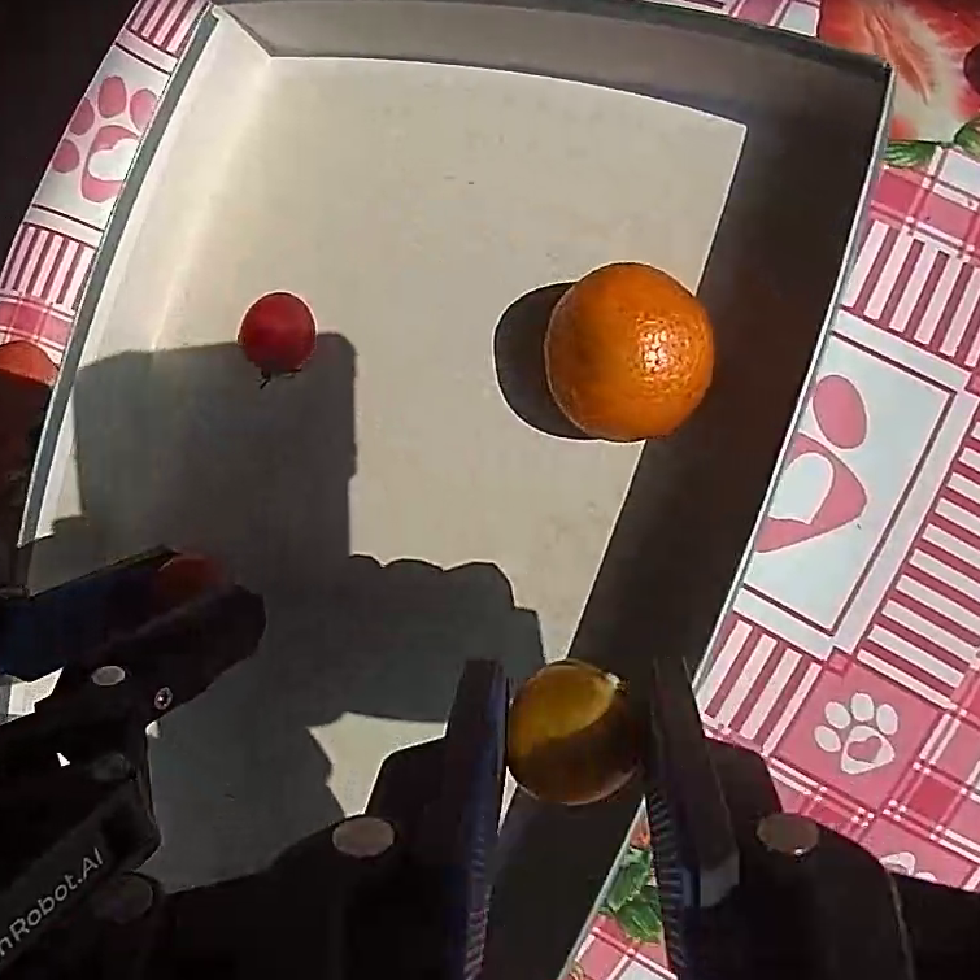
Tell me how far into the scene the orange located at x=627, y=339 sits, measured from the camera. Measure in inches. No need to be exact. 6 inches
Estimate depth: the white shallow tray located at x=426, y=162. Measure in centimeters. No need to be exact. 21 centimeters
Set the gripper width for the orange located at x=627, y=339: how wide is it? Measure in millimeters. 35 millimeters
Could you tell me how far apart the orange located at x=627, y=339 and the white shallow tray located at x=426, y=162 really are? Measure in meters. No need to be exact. 0.10 meters
